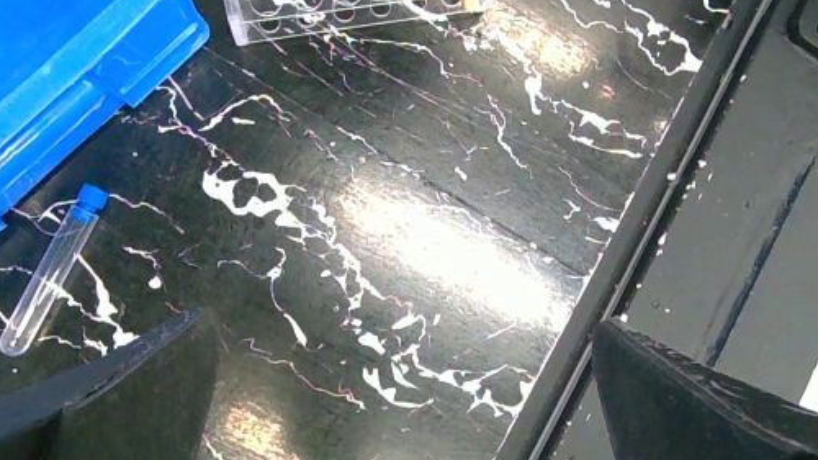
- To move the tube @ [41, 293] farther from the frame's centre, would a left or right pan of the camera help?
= right
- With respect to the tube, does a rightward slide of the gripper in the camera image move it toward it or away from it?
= away from it
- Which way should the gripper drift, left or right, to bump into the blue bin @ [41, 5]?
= left
